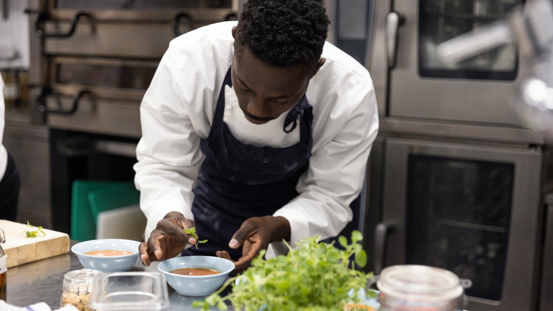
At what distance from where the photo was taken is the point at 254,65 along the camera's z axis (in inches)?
47.6

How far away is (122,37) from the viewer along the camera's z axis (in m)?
2.78

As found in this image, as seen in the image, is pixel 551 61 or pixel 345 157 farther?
pixel 345 157

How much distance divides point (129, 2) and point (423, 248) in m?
1.71

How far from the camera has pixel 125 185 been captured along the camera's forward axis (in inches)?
119

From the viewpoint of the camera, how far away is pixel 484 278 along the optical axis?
217 cm

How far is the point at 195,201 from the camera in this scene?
1753 mm

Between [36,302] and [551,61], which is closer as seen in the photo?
[551,61]

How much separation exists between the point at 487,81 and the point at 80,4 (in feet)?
6.42

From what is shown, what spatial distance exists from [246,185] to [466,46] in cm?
104

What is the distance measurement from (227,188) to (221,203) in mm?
49

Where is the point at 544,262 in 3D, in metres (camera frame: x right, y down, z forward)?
(0.90, 0.36, 2.01)

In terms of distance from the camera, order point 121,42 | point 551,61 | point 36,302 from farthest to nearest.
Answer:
point 121,42, point 36,302, point 551,61

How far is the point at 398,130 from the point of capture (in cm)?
222

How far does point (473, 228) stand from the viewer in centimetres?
217

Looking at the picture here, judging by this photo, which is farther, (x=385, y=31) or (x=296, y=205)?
(x=385, y=31)

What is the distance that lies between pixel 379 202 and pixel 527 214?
0.52 meters

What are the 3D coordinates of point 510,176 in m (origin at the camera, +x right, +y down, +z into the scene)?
(0.80, 0.07, 2.05)

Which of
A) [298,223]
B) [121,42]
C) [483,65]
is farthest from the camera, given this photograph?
[121,42]

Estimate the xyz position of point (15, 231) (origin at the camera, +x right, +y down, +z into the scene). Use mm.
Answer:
(-613, 178, 1405)

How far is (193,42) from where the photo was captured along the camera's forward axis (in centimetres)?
152

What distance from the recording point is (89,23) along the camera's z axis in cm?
287

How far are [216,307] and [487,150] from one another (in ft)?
4.37
